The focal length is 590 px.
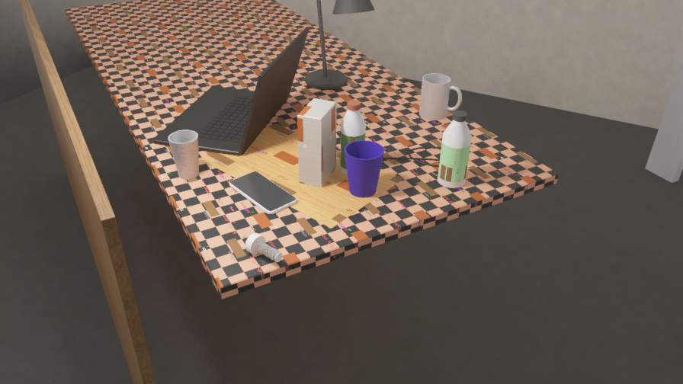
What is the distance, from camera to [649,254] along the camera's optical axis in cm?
234.9

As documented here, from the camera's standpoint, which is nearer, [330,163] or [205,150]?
[330,163]

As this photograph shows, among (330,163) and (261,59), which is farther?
(261,59)

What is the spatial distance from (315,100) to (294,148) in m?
0.197

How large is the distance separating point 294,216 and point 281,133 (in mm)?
371

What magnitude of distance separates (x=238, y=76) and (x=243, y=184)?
65.0 cm

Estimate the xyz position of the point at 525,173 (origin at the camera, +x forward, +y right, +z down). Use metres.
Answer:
(1.381, 0.432, -0.044)

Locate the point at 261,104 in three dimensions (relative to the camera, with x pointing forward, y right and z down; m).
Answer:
(1.411, -0.191, -0.209)

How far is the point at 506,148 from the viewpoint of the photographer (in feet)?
4.864

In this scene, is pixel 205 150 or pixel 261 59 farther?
pixel 261 59

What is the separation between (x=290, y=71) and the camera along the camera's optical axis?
1584 mm

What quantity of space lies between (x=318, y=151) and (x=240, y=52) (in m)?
0.911

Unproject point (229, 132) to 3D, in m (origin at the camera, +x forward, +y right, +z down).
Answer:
(1.503, -0.287, -0.151)

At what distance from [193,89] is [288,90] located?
30.7cm

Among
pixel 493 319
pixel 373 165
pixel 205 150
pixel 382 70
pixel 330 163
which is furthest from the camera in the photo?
pixel 493 319

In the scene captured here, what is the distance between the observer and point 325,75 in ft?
5.928

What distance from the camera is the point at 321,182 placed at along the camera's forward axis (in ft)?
4.296

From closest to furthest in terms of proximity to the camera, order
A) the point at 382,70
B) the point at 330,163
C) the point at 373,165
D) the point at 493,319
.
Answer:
the point at 373,165, the point at 330,163, the point at 382,70, the point at 493,319

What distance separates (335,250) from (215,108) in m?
0.684

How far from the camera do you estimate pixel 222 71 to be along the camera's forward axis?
1.885m

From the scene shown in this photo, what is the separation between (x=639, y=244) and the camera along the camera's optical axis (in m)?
2.406

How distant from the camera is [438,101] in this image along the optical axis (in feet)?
5.182

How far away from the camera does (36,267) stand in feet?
7.342
